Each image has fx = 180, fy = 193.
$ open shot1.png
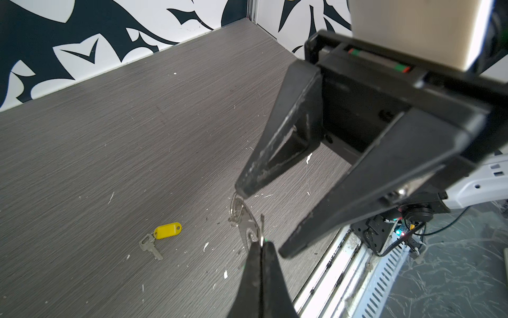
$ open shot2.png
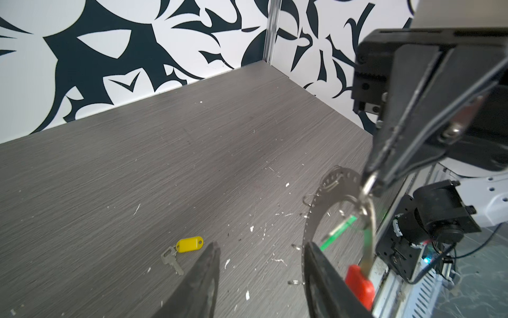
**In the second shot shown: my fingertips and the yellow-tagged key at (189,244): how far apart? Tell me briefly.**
Approximately 302mm.

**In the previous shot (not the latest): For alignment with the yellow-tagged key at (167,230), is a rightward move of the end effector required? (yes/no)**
no

